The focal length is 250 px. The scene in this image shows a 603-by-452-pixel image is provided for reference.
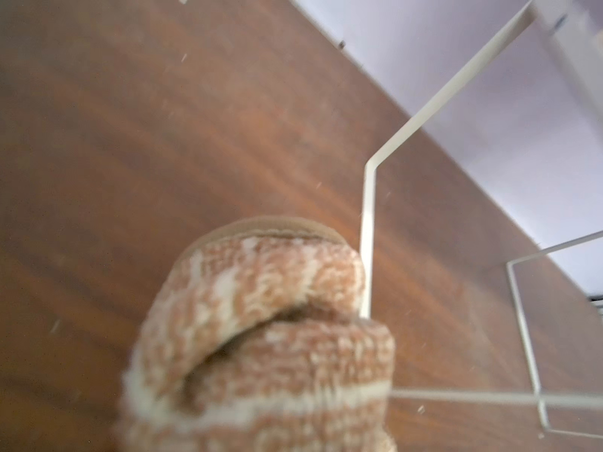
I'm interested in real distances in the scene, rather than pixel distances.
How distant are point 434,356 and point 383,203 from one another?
0.466ft

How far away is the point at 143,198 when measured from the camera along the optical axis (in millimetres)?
152

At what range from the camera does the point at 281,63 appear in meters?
0.263

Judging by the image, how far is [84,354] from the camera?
0.117 m

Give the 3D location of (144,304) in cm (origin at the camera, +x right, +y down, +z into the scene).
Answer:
(-7.9, 3.7, 13.4)

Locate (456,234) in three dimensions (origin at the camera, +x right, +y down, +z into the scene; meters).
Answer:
(0.207, 0.010, 0.323)

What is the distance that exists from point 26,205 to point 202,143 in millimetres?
94

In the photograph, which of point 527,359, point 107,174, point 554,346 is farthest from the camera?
point 554,346

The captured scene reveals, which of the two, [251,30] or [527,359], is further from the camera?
[527,359]

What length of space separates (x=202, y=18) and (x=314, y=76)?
117 millimetres

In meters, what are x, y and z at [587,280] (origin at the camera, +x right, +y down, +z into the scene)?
(0.673, 0.119, 0.549)

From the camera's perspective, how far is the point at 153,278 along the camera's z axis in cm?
14.0

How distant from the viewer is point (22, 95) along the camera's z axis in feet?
0.469

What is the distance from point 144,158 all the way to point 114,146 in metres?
0.016

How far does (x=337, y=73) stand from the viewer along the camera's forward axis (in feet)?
1.022

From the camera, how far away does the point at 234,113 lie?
8.17 inches

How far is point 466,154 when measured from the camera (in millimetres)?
407

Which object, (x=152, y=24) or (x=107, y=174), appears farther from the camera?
(x=152, y=24)

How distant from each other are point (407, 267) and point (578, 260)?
22.18 inches

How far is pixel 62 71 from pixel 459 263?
15.28 inches

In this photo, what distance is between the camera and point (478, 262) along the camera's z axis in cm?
32.9

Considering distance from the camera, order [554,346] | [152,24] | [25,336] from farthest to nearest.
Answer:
[554,346]
[152,24]
[25,336]

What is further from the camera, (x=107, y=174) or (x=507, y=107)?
(x=507, y=107)
